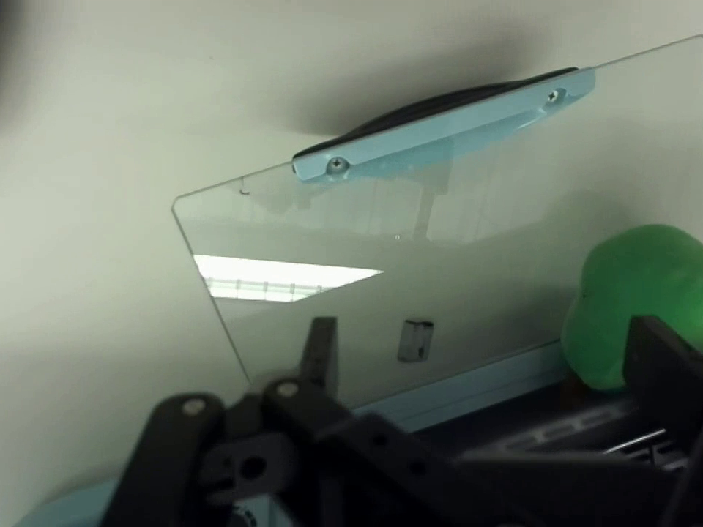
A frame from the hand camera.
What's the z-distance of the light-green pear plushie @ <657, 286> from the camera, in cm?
Estimated at 22.1 centimetres.
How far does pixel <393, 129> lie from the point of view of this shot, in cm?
The camera is 22.2 centimetres from pixel <393, 129>.
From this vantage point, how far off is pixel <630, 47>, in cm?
Its depth is about 27.5 centimetres.
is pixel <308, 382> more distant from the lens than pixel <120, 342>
no
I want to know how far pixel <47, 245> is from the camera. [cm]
I'd say 28.0 centimetres.
